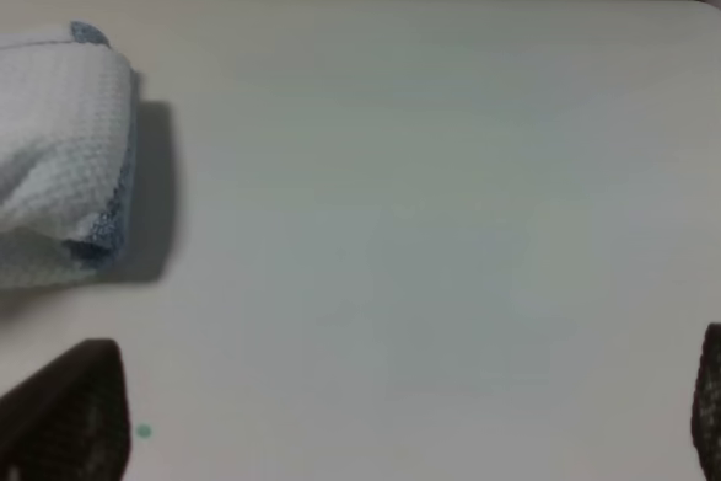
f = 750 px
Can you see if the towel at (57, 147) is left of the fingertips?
Yes
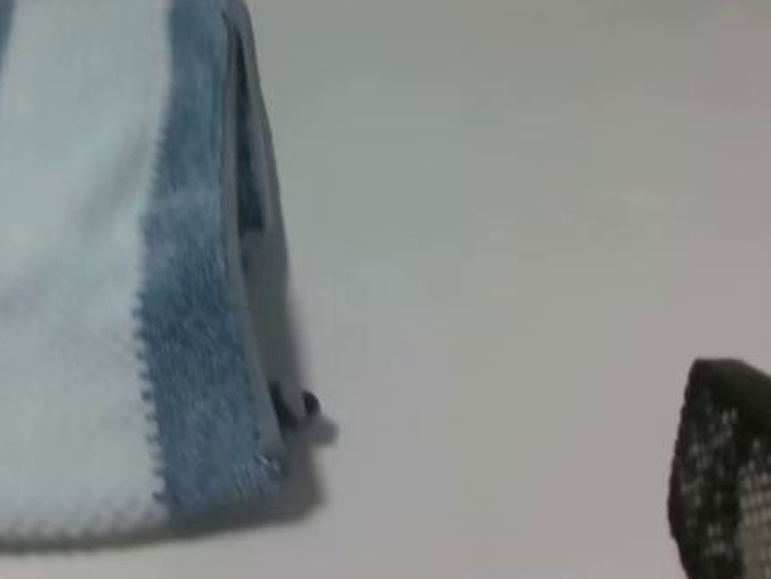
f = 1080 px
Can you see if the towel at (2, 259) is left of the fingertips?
Yes
